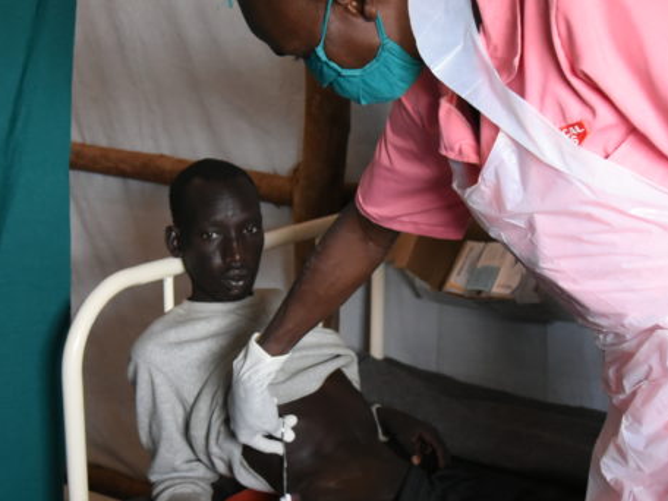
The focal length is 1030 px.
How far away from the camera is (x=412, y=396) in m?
2.30

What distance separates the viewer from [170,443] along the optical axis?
1.94 metres

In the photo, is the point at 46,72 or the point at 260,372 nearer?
the point at 260,372

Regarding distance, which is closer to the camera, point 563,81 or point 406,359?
point 563,81

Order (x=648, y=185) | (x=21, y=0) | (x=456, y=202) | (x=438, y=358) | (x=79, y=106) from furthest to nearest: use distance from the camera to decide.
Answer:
(x=79, y=106), (x=438, y=358), (x=21, y=0), (x=456, y=202), (x=648, y=185)

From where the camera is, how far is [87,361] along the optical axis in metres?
3.27

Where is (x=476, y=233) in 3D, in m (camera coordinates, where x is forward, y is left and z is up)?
(2.33, -0.32, 0.04)

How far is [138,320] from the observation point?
311 centimetres

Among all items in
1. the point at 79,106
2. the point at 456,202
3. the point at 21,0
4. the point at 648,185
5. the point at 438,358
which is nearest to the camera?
the point at 648,185

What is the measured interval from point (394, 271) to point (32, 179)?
0.94 metres

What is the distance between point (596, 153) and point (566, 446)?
3.60ft

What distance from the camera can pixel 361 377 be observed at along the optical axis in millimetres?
2385

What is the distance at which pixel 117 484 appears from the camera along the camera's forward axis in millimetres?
3196

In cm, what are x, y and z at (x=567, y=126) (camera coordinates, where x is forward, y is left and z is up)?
(109, -24, 13)

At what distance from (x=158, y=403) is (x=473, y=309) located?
0.83 meters

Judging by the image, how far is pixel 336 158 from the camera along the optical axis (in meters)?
2.48

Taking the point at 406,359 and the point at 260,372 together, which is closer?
the point at 260,372

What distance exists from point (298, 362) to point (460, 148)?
905 mm

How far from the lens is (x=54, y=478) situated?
218 cm

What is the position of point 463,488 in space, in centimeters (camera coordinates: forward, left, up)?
(189, -24, -44)

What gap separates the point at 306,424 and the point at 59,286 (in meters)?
0.61

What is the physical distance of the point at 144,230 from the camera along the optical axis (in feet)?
9.98

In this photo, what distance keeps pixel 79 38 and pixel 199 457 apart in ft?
5.08
